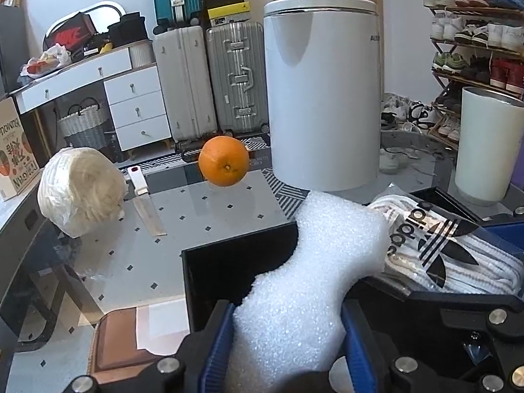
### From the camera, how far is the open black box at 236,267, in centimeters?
Somewhere near 16.3 centimeters.

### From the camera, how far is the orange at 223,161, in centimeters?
Somewhere near 33.8 centimeters.

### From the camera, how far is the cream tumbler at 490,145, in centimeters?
Somewhere near 25.7 centimeters.

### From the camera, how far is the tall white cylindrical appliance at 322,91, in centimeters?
Somewhere near 28.6 centimeters.

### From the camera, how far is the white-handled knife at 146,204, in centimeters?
Somewhere near 35.3 centimeters.

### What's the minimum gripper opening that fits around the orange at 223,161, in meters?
Somewhere near 0.063 meters.

